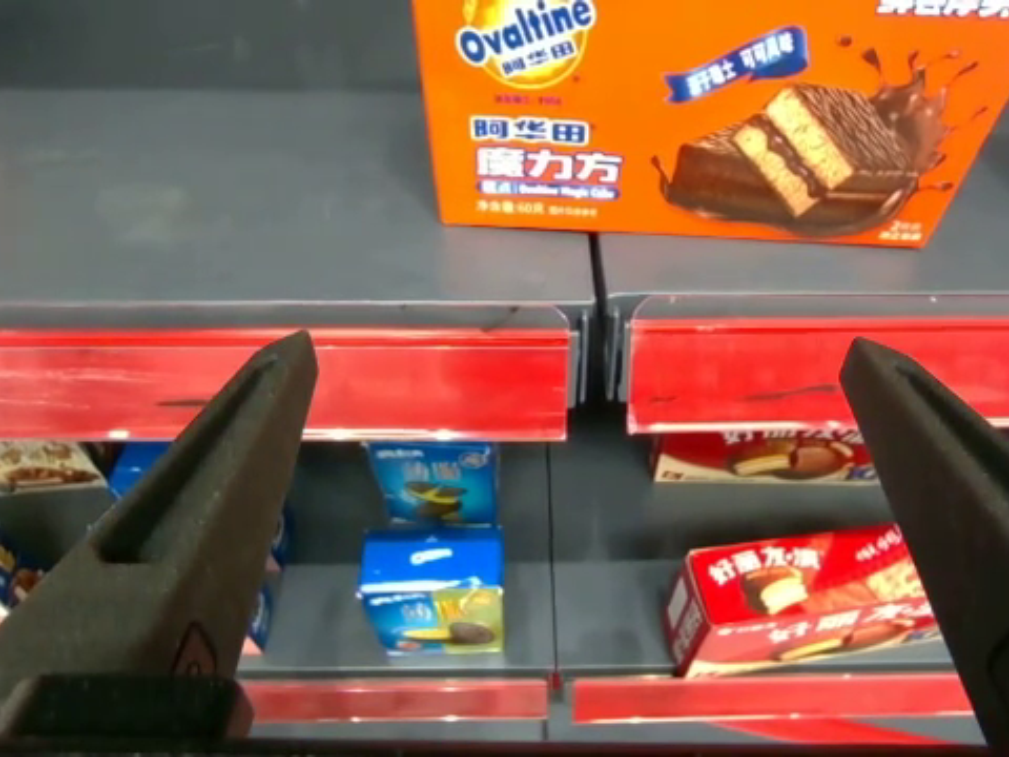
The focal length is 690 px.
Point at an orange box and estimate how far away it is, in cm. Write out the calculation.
Pixel: (719, 116)
Opposite edges: (427, 124), (995, 124)
Apparent size = 995 - 427 = 568 px
Real size: about 17.1 cm
Distance from the camera = focal length * real size / apparent size = 690 * 17.1 / 568 = 20.8 cm
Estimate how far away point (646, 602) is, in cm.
55.8
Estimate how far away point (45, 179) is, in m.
0.27
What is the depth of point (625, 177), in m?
0.23
